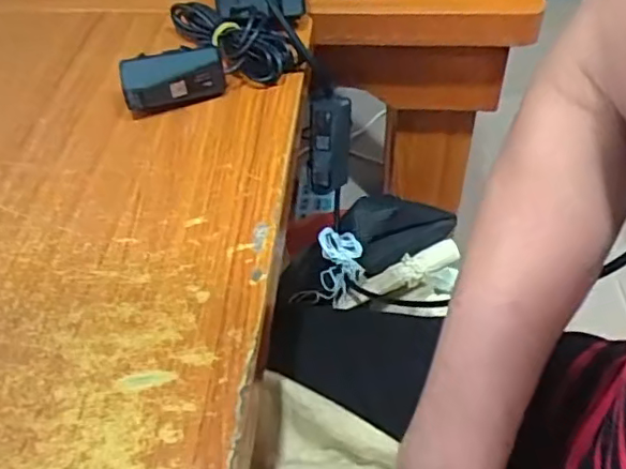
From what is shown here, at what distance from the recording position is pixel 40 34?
0.535m

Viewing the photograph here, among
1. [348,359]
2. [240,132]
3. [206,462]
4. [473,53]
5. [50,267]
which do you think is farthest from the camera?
[473,53]

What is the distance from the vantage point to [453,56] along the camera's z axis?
571 mm

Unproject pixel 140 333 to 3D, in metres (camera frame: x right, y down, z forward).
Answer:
(-0.088, 0.051, 0.322)

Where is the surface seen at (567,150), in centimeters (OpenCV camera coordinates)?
(12.3, -4.1, 30.4)

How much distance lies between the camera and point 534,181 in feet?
1.030

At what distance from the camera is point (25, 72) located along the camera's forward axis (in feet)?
1.614

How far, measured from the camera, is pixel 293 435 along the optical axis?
1.302 ft

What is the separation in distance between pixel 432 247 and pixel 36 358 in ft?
1.411

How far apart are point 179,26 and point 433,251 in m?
0.330

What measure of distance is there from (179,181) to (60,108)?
0.413ft

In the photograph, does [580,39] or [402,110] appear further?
[402,110]

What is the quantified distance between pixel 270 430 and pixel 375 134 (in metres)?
1.014

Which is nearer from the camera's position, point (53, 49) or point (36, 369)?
point (36, 369)

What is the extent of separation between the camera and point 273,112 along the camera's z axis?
442mm

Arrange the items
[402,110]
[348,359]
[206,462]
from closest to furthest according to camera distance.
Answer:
[206,462] → [348,359] → [402,110]

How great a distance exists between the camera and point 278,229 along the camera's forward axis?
1.199 feet

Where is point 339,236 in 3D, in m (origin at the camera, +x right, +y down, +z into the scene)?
(0.026, 0.002, 0.618)

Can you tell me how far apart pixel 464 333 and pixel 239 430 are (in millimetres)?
120

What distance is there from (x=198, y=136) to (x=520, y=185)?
21.4cm

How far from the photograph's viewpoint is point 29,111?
0.453 metres

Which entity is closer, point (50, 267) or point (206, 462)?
point (206, 462)

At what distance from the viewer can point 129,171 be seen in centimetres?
40.7
